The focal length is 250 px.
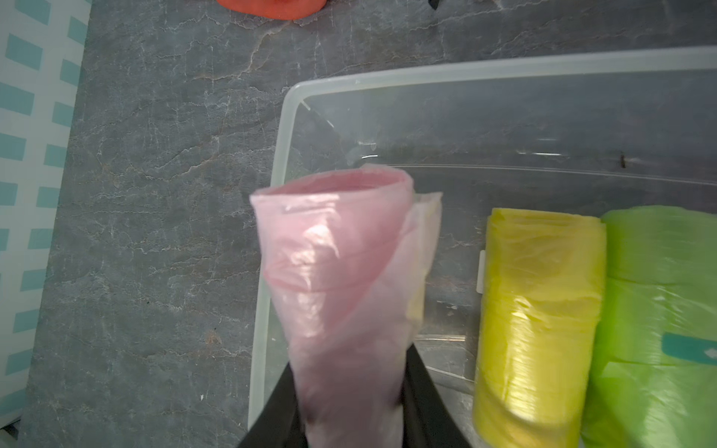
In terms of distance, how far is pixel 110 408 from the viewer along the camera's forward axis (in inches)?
12.04

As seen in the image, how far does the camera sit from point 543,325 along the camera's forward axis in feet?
0.45

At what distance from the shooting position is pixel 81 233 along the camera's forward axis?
1.116ft

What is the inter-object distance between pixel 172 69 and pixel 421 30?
29.2 cm

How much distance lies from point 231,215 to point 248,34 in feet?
0.60

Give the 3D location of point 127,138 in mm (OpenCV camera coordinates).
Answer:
(-291, -94, 322)

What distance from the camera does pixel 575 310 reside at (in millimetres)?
136

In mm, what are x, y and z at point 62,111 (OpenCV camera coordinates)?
(-451, -153, 388)

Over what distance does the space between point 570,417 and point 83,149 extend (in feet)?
1.86

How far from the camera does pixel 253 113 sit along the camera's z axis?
266mm

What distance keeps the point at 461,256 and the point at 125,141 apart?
0.42 metres

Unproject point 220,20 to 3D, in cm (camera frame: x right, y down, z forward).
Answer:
(-15.2, -20.9, 28.6)

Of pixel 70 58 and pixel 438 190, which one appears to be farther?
pixel 70 58

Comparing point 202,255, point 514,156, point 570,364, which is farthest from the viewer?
point 202,255

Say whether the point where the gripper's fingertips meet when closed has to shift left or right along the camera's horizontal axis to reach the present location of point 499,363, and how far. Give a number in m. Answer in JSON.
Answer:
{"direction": "right", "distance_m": 0.085}

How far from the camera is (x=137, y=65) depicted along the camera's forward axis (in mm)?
323

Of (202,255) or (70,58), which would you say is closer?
(202,255)

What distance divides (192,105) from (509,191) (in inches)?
13.35

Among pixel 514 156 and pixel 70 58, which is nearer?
pixel 514 156

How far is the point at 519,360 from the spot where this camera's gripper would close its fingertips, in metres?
0.11

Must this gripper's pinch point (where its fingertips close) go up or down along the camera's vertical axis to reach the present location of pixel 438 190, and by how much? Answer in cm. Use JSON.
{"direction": "up", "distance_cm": 7.1}

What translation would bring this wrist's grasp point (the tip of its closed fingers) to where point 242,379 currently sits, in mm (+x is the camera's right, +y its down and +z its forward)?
(-113, 103, 158)

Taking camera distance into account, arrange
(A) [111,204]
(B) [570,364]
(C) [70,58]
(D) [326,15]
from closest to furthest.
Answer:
(B) [570,364]
(D) [326,15]
(A) [111,204]
(C) [70,58]

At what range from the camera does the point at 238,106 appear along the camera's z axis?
10.72 inches

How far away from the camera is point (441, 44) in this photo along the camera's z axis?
0.699 feet

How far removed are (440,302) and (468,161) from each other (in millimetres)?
109

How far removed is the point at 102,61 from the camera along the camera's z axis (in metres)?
0.34
